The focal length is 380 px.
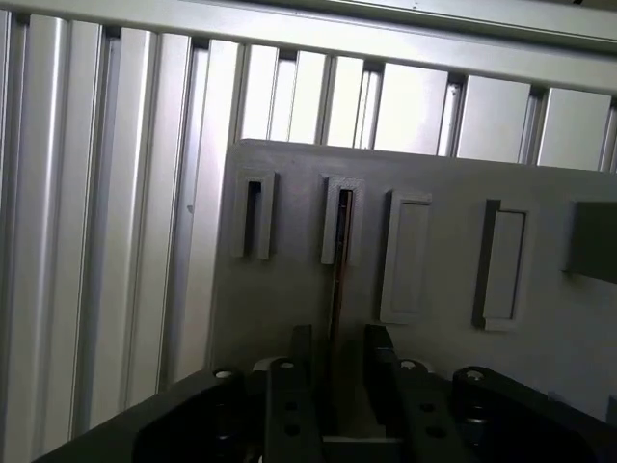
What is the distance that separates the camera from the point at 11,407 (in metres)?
0.181

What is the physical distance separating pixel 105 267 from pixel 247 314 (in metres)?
0.070

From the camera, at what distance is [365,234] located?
0.552 feet

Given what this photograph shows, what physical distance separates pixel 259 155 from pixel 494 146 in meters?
0.108

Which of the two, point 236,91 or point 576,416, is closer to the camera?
point 576,416

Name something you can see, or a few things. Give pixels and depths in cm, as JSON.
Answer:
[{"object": "grey tray", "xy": [280, 310], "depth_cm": 17.2}]

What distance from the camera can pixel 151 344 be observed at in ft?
0.592

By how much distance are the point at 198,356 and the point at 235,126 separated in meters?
0.109

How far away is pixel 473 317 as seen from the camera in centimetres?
17.5

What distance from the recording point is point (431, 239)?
0.560 ft

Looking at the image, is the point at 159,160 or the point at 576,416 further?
the point at 159,160

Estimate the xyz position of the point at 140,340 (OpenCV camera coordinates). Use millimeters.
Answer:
(-80, 50, 180)

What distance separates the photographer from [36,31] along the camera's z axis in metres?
0.166

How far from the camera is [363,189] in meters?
0.161

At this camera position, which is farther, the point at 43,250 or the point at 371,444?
the point at 43,250

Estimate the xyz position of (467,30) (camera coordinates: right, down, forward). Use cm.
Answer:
(7.3, -9.5, 17.5)

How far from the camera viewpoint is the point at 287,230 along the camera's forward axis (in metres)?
0.169

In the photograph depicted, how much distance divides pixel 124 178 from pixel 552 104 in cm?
20.2
